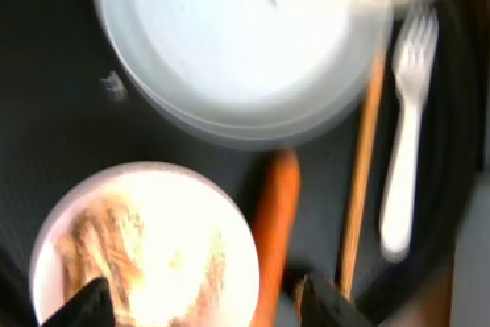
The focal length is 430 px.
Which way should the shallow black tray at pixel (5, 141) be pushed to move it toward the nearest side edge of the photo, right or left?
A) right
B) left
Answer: B
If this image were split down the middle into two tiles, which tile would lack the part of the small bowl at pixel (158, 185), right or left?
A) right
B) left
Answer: A
